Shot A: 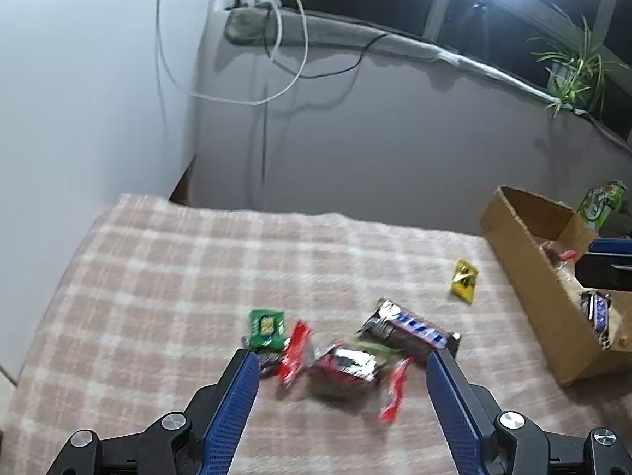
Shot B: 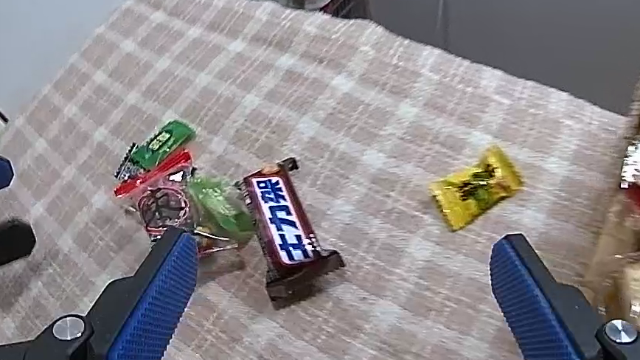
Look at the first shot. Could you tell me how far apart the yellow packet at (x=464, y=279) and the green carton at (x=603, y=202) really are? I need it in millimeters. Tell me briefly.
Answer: Somewhere around 833mm.
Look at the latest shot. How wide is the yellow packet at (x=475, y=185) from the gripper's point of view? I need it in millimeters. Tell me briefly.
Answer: About 26mm across.
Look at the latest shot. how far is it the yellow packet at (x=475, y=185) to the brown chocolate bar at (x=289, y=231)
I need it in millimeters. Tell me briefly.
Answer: Around 98mm.
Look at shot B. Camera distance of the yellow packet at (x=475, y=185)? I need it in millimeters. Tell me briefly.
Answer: Somewhere near 230mm.
